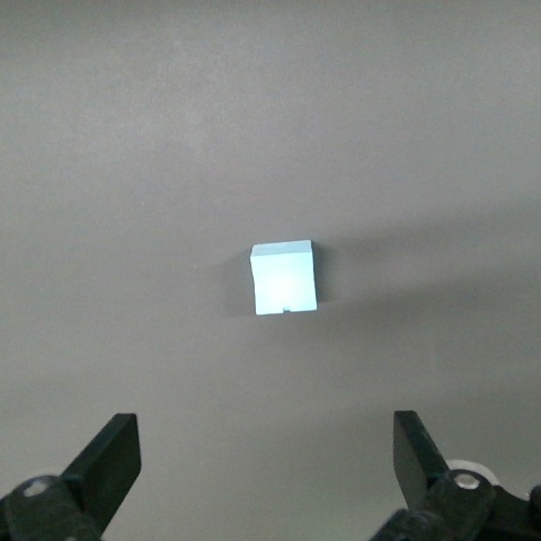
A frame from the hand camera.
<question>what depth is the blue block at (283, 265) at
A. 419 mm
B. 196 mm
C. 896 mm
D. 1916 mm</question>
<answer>A. 419 mm</answer>
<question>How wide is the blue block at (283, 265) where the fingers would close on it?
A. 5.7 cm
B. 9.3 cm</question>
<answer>A. 5.7 cm</answer>
